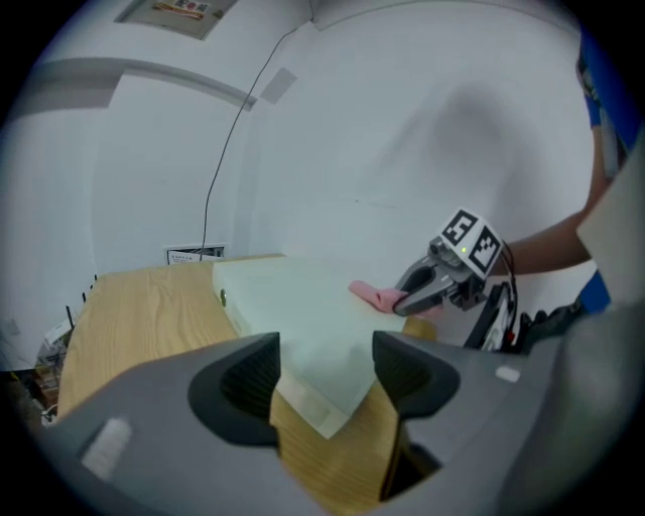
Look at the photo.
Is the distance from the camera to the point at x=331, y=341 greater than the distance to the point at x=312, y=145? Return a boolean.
False
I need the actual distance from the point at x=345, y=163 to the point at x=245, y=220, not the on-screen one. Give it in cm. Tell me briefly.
~58.6 cm
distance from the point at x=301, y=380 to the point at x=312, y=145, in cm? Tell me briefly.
Approximately 63.8 cm.
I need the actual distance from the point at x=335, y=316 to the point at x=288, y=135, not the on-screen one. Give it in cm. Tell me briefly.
Looks like 72.4 cm.
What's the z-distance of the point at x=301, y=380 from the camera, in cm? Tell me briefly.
Maybe 10.8 cm.
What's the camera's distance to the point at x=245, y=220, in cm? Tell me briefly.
74.0 cm or so.
